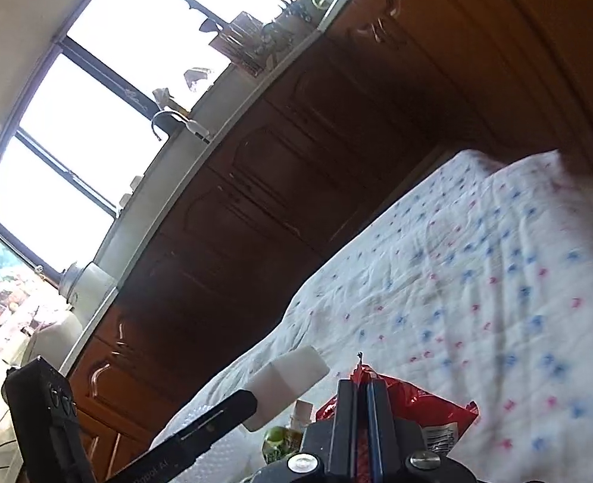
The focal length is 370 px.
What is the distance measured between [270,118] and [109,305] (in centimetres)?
101.8

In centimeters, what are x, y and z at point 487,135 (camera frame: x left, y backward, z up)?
(-57.4, -99.7, 34.9)

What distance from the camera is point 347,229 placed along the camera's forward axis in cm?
158.4

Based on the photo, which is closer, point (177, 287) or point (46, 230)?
point (177, 287)

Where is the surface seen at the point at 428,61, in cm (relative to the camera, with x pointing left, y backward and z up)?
(-34.5, -90.3, 52.3)

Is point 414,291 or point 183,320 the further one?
point 183,320

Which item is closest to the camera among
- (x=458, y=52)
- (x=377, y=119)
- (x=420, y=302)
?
(x=420, y=302)

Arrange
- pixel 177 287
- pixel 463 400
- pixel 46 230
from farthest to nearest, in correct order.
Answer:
pixel 46 230
pixel 177 287
pixel 463 400

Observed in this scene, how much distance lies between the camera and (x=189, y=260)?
1568 mm

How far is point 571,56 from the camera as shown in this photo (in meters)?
0.439

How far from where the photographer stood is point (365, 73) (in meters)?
1.377

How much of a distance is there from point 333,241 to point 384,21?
37.40 inches

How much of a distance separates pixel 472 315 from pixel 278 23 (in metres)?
1.812

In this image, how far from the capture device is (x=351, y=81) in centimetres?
139.0

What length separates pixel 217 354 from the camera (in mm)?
1705

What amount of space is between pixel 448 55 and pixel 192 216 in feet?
3.736

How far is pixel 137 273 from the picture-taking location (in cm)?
155.8

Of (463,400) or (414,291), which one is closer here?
(463,400)

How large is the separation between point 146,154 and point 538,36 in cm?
207.7

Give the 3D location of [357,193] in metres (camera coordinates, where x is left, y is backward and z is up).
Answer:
(-0.254, -1.537, 0.206)

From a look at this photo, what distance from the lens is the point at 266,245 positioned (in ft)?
5.172

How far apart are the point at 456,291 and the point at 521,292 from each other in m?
0.057

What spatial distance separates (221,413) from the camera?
0.205 m
